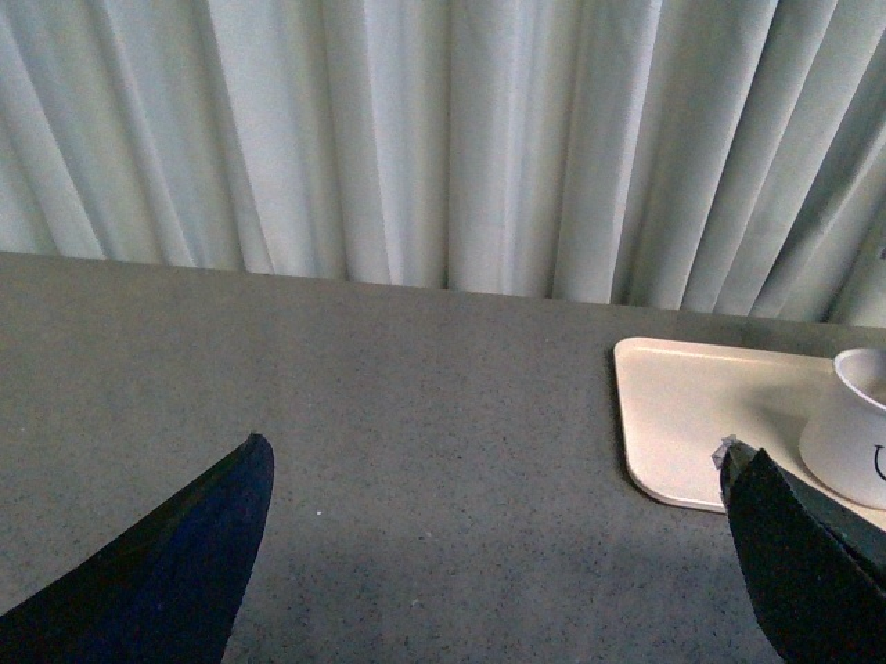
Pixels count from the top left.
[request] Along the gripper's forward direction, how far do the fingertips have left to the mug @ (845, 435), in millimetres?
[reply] I'd say 232 mm.
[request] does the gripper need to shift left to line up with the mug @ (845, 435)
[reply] no
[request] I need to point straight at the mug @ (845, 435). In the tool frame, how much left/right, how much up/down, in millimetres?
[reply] It's 284 mm to the right and 189 mm down in the gripper's frame.
